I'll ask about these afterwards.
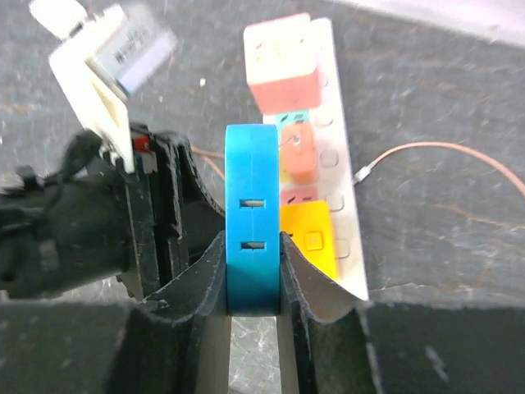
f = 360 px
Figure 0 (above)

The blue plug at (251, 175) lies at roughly 10.7 centimetres from the camera.
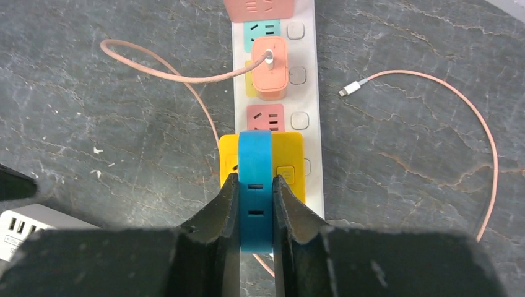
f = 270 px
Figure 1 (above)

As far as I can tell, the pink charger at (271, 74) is 21.9 centimetres from the camera.
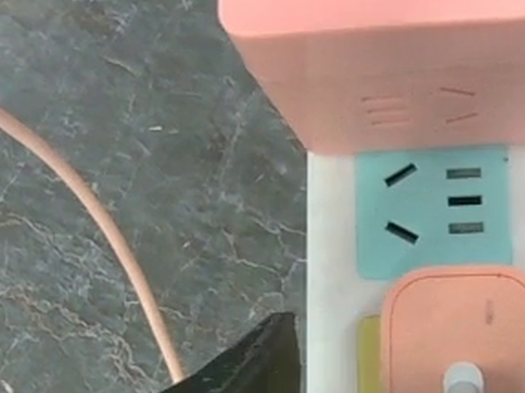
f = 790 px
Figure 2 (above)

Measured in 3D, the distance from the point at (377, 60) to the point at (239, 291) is 9.6 centimetres.
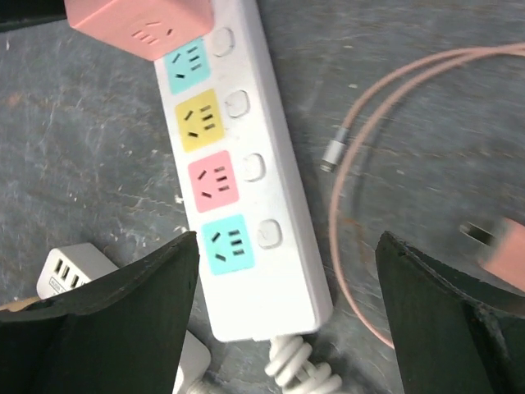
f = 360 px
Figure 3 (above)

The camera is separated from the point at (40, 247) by 35.8 centimetres.
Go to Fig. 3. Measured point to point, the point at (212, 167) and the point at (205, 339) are 13.4 centimetres apart.
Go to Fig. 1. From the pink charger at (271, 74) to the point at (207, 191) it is 13.7 centimetres.
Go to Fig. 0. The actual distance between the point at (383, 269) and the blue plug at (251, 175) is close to 25.6 centimetres.
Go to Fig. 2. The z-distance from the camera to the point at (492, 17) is 11.7 centimetres.
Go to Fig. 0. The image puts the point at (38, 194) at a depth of 16.6 centimetres.
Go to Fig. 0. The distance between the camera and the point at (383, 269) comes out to 32.5 centimetres.
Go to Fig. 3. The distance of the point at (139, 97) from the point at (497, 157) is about 26.8 centimetres.
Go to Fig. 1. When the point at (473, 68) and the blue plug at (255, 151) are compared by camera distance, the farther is the point at (473, 68).
